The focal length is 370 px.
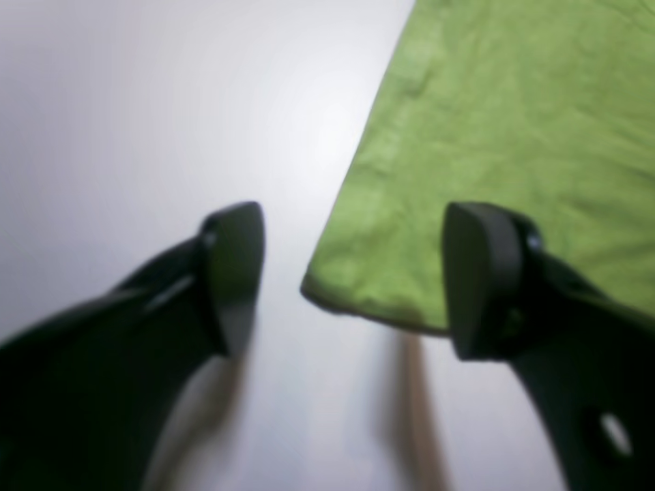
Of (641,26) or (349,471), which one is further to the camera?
(641,26)

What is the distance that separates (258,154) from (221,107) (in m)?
0.029

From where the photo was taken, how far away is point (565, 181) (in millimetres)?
169

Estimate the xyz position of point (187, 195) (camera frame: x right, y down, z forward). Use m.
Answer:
(-0.059, -0.021, 0.165)

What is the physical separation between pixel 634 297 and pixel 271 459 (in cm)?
17.3

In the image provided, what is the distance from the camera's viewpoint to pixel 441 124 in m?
0.173

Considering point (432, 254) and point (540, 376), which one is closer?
point (540, 376)

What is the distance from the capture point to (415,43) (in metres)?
0.180

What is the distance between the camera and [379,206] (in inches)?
6.33

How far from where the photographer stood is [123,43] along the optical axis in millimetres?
183

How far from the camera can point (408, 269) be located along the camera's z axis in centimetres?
15.4

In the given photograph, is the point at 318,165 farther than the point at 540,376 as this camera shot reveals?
Yes

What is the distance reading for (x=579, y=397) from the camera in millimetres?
63

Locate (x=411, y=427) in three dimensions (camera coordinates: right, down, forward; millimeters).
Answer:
(32, 70, 138)

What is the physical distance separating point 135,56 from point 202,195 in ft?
0.255

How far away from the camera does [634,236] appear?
165 mm

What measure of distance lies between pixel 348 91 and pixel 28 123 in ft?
0.470

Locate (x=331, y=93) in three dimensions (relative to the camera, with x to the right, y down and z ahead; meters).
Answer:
(0.003, -0.072, 0.175)

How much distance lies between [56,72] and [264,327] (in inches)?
6.00

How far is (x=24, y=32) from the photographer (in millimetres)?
185

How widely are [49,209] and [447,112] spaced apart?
181 mm

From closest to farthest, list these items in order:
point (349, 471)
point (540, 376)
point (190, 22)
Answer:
1. point (540, 376)
2. point (349, 471)
3. point (190, 22)

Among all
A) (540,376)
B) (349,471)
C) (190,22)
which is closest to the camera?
(540,376)
